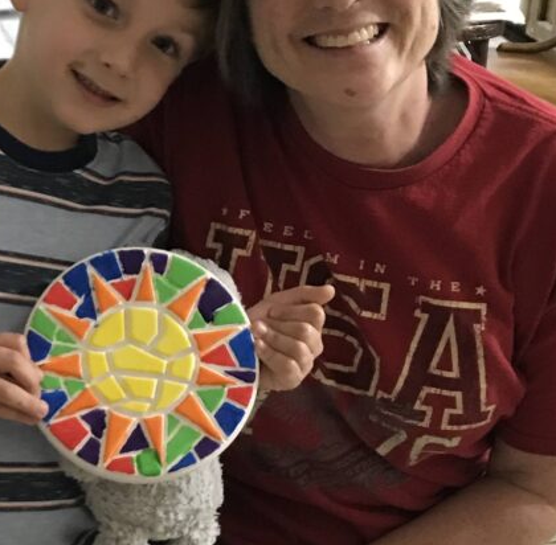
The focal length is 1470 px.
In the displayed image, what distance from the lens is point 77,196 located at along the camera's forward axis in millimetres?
1185

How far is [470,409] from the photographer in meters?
1.36

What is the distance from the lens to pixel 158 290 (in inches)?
46.0

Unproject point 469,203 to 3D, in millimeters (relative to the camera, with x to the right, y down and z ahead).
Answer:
(167, -61, 1295)

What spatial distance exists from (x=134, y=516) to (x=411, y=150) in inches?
16.3

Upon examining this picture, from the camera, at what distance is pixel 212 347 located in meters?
1.16

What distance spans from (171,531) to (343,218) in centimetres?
32

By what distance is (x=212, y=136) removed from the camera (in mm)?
1335

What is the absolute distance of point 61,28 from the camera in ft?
3.70

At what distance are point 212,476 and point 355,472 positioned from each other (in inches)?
10.0

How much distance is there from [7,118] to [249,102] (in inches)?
9.9

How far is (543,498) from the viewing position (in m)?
1.42

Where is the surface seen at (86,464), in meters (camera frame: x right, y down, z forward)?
(-0.15, 0.15, 1.12)

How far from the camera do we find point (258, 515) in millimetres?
1470

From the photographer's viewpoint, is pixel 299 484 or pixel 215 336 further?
pixel 299 484

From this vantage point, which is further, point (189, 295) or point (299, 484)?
point (299, 484)

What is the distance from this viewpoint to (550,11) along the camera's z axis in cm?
425

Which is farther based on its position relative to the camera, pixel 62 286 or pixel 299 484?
pixel 299 484

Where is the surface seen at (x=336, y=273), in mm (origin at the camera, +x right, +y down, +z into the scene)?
(52, 1, 1317)

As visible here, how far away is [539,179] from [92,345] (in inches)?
16.8

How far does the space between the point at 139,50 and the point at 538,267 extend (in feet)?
1.34
